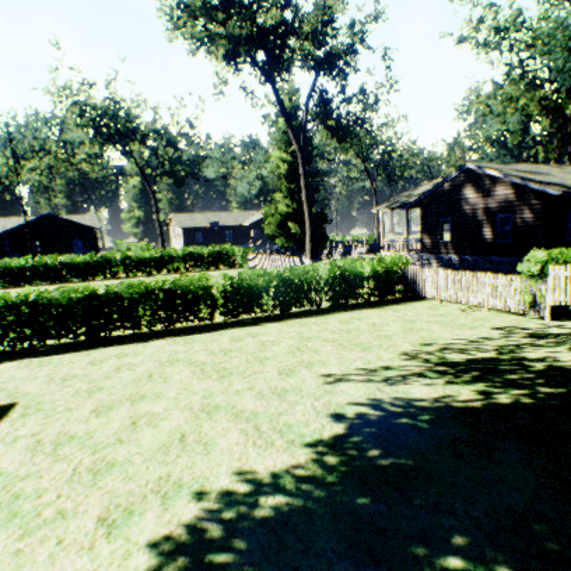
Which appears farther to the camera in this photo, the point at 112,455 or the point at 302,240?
the point at 302,240

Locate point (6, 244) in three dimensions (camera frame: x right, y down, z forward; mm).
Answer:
(-33463, -4625, 57994)

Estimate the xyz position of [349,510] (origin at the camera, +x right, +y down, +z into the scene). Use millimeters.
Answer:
(772, 2708, 5084)

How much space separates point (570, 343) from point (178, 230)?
71.1 metres

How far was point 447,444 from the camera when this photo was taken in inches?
255

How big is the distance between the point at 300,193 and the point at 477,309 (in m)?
29.1

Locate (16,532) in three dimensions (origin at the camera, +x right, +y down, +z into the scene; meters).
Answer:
(-3.17, 2.93, 5.27)

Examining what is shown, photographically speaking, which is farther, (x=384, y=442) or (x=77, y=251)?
(x=77, y=251)

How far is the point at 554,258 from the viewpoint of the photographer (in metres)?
13.8

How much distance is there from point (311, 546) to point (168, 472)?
269 cm

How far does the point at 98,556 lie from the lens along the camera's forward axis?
185 inches

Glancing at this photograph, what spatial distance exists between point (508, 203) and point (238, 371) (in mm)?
21657

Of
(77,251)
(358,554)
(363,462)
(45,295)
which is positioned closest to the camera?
(358,554)

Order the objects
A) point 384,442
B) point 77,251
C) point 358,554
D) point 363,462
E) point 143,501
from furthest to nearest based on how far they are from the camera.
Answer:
point 77,251
point 384,442
point 363,462
point 143,501
point 358,554

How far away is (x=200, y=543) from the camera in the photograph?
474cm

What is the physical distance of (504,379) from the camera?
8.98m

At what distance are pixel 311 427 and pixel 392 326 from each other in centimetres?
791

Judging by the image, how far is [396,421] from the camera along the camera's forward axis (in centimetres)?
739

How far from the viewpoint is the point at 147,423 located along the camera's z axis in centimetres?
819

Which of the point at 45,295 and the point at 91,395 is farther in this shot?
the point at 45,295

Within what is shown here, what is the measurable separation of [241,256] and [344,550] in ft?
133

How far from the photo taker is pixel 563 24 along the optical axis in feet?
89.5

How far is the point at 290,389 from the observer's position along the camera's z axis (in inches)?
369
